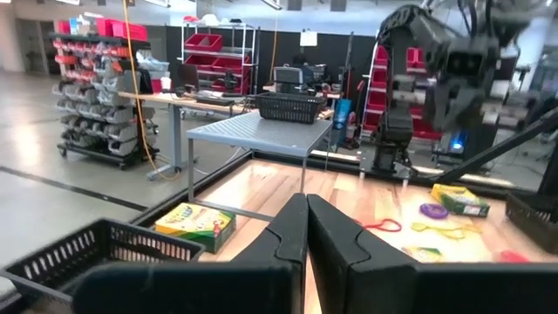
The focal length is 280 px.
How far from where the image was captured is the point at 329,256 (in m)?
0.07

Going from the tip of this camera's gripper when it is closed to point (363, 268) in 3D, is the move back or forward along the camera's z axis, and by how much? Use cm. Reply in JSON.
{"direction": "back", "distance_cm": 5.4}

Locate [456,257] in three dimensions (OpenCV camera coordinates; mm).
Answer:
(269, 150, 430)

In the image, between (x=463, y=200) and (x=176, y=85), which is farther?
(x=176, y=85)

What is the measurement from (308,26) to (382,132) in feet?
12.36

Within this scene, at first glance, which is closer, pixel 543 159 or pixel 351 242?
pixel 351 242

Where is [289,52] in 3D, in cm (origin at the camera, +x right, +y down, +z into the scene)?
(11.5, -157.4, 414.7)

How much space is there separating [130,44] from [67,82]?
984mm

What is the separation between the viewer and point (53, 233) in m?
1.69

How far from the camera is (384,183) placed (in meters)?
0.71

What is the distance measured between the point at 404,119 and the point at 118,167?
110.33 inches

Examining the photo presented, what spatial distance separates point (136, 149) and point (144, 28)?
1.12m

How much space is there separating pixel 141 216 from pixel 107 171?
261.4cm

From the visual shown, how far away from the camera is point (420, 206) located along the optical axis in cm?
58.9

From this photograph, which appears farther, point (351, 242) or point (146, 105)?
point (146, 105)

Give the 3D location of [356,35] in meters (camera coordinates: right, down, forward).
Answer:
(1.003, -1.666, 3.763)

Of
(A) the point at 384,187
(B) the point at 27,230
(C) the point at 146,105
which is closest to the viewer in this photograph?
(A) the point at 384,187

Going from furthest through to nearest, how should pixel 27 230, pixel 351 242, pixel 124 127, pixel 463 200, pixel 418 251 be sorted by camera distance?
pixel 124 127 > pixel 27 230 > pixel 463 200 > pixel 418 251 > pixel 351 242

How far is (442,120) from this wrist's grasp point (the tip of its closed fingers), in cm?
34.8

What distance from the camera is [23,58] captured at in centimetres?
485.5

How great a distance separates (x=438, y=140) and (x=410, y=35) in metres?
3.32

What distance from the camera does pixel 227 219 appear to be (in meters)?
0.43

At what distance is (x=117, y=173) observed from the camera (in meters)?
2.61

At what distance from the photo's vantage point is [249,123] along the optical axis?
0.60m

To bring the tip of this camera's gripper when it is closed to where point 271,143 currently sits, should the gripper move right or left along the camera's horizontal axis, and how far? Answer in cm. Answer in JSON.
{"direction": "left", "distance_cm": 2.6}

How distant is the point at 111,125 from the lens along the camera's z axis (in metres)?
2.61

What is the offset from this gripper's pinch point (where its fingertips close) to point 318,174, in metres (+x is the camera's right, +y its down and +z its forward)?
(0.087, 0.018, 0.627)
